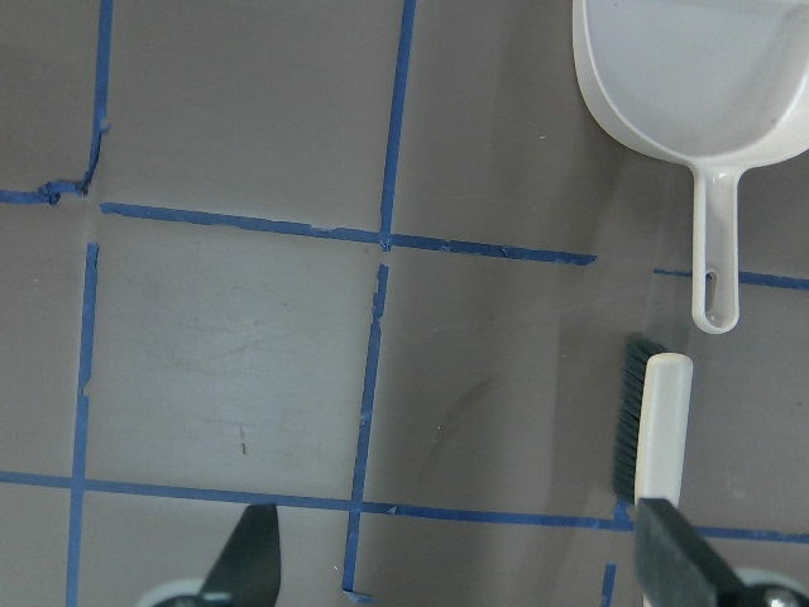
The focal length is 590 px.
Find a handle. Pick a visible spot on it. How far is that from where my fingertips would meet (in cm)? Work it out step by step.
Where the fingertips would meet: pixel (453, 516), depth ≈ 16.0 cm
Handle: pixel (714, 291), depth ≈ 44.0 cm
Ahead = object depth - fingertip depth = 44.0 - 16.0 = 28.0 cm
Right of the fingertips ≈ 21.8 cm
Down from the fingertips ≈ -6.8 cm
Straight-line distance = √(ahead² + right² + down²) = √(28.0² + 21.8² + (-6.8)²) = 36.1 cm
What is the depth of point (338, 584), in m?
0.529
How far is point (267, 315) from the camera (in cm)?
50.0
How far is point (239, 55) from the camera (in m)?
0.476
